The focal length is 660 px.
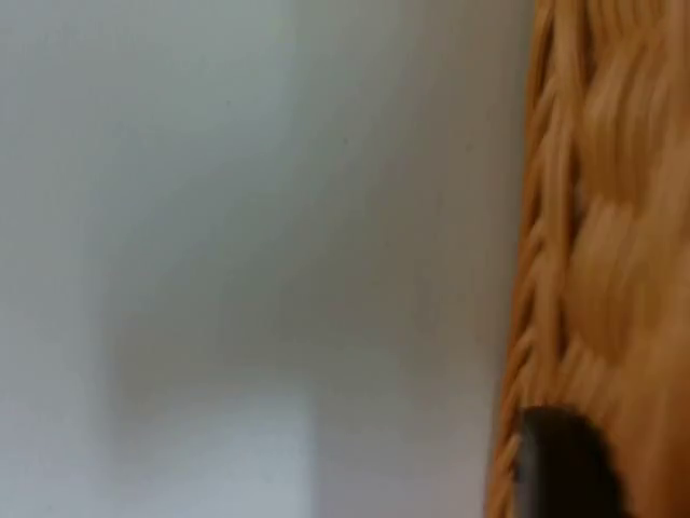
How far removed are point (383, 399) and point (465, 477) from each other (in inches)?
1.24

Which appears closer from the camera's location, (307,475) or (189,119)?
(189,119)

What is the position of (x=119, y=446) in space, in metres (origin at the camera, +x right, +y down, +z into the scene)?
(-0.041, 0.031, 0.118)

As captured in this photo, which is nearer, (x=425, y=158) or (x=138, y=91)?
(x=138, y=91)

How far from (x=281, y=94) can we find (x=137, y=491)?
0.249 ft

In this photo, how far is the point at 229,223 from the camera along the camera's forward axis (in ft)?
0.39

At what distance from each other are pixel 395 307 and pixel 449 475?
0.04m

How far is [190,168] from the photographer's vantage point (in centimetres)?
11.2

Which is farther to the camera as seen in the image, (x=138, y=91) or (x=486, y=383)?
(x=486, y=383)

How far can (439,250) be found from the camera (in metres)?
0.14

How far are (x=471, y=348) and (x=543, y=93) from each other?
5.6 centimetres

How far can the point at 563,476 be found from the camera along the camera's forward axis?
11.3cm

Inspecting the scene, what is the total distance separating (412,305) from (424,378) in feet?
0.06

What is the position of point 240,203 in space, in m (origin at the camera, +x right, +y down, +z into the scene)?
(-0.019, -0.012, 0.118)

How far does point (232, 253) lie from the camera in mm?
119

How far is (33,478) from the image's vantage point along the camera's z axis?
0.371 ft

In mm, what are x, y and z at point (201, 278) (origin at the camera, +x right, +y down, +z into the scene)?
(-26, 1, 118)

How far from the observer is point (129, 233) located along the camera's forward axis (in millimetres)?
110

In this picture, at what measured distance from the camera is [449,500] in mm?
154

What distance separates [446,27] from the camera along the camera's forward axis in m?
0.13
